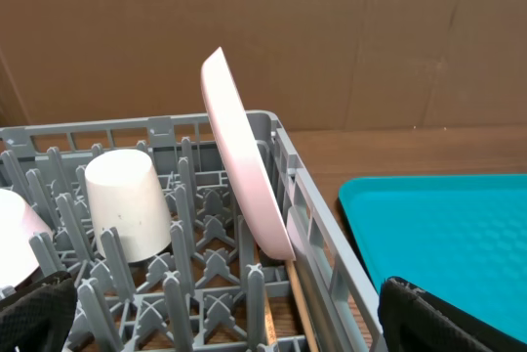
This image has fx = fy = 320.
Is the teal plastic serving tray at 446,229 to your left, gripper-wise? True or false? False.
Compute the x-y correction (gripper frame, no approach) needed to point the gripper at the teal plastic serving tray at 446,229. 24.0 cm to the right; 13.2 cm down.
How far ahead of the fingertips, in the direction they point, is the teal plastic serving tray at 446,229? 21.6 cm.
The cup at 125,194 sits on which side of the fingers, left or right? Left.
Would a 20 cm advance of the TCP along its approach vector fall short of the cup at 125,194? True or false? False.
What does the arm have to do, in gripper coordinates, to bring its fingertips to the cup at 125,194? 8.4 cm to the left; 5.3 cm down; 15.3 cm forward.
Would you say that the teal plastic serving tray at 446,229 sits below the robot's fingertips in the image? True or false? False.
